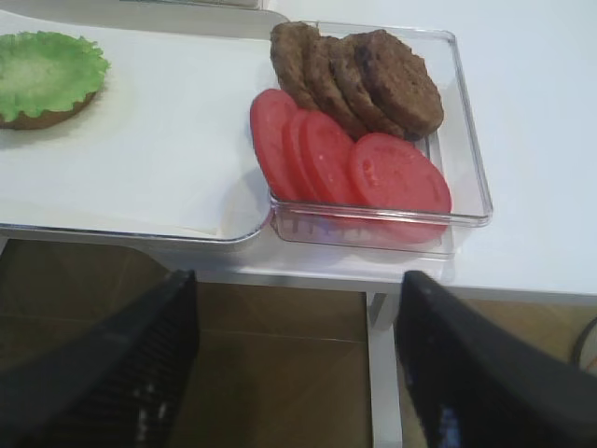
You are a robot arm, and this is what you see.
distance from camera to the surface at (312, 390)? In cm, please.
105.3 cm
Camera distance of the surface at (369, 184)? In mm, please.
297 mm
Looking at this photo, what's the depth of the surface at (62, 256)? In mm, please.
1207 mm
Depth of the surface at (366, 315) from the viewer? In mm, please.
1165 mm
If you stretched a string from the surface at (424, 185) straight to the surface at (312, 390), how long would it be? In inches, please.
33.5 in
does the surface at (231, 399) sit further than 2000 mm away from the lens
no
